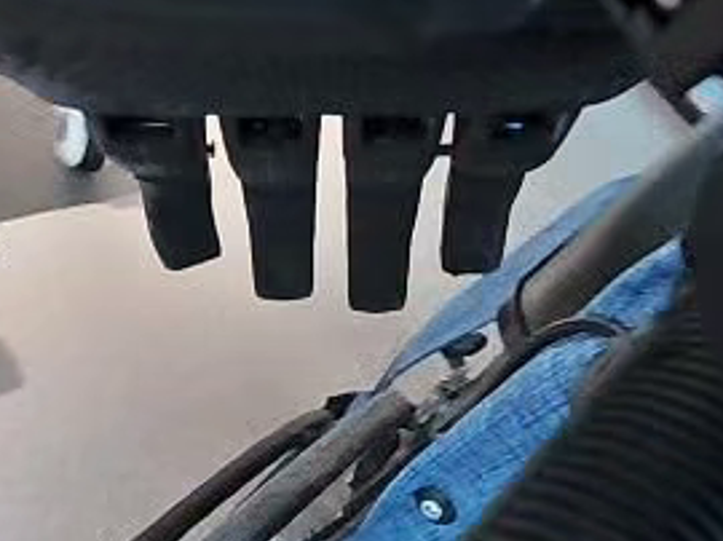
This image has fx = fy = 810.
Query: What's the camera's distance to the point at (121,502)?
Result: 19.8 in.
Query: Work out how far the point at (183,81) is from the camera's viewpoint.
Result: 2.9 in.
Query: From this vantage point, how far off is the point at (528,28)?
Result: 2.6 in.
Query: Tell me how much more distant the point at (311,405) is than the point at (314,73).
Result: 21.3 in.
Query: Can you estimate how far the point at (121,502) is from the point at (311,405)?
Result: 6.6 in.
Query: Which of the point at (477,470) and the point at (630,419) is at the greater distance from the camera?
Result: The point at (477,470).
